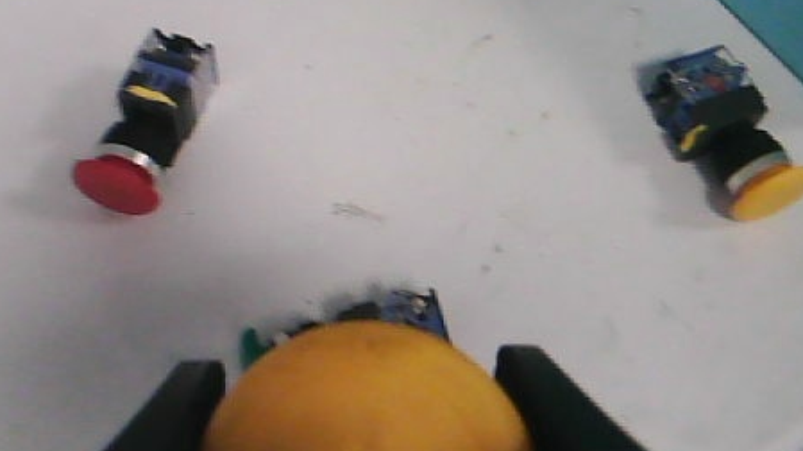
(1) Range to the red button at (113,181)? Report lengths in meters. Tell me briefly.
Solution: The range from the camera to the red button at (113,181) is 0.350 meters.
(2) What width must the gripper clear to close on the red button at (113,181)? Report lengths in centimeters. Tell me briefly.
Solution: The span of the red button at (113,181) from edge to edge is 3.6 centimeters.
